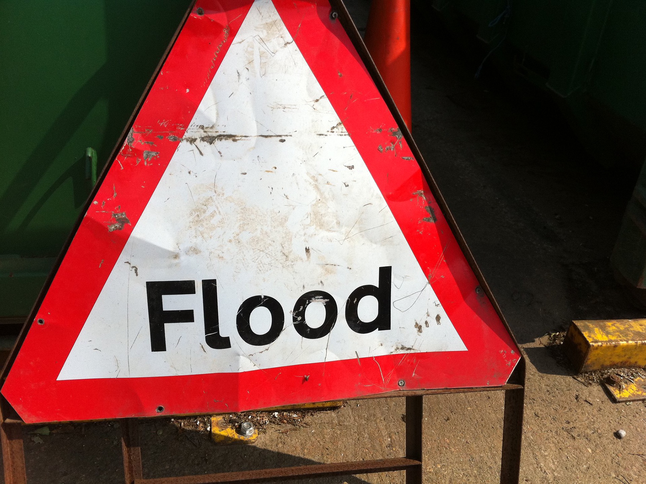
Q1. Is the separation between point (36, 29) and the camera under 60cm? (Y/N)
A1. N

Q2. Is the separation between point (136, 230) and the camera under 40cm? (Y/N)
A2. N

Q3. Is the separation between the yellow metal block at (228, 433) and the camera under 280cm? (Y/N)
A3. Y

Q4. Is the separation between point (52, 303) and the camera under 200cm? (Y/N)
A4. Y

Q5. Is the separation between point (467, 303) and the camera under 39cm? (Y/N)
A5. N

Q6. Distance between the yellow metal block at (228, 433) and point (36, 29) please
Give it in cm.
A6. 72.4cm

